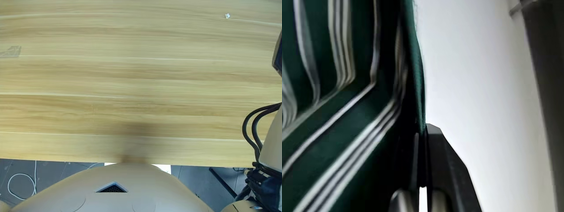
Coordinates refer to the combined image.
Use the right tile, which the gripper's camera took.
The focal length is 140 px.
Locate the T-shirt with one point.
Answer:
(346, 87)

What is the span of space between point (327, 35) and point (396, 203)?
184mm

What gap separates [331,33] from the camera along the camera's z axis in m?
0.157

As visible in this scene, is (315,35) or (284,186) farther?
(315,35)

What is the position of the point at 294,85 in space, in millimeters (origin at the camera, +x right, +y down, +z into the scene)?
(-145, -23, 155)

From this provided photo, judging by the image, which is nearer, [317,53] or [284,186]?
[284,186]

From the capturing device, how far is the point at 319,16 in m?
0.150

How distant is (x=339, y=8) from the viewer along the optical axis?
148mm

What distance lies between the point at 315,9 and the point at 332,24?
0.78 inches

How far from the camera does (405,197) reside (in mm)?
52

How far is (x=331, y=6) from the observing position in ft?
0.483

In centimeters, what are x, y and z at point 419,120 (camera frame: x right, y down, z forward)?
(-0.2, 0.8, 7.9)

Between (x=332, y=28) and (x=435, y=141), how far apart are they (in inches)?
6.75

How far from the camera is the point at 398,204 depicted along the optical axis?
0.163 feet

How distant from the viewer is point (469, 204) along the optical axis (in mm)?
47

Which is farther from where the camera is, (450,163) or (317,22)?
(317,22)

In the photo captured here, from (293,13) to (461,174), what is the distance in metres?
0.213

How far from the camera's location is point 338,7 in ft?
0.484
